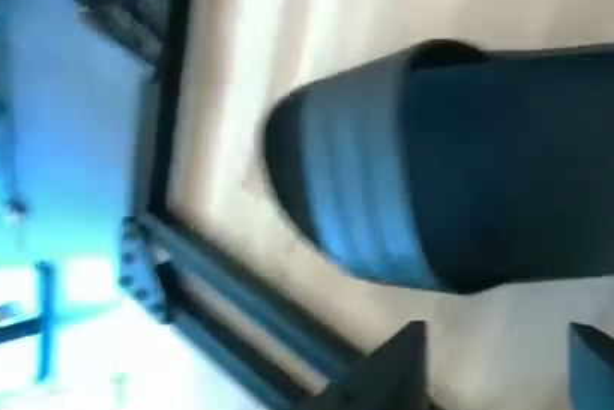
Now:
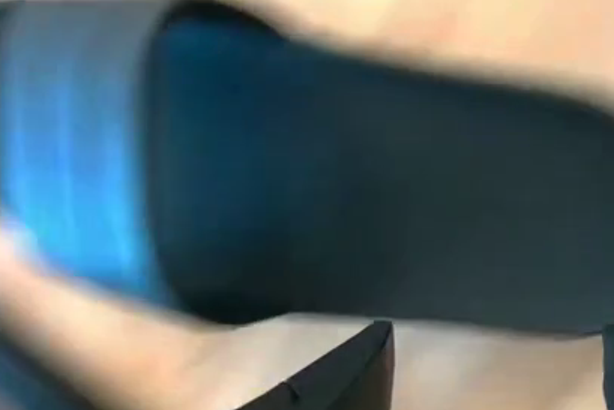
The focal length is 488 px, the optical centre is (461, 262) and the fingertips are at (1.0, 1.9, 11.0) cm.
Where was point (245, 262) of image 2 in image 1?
[477, 241]
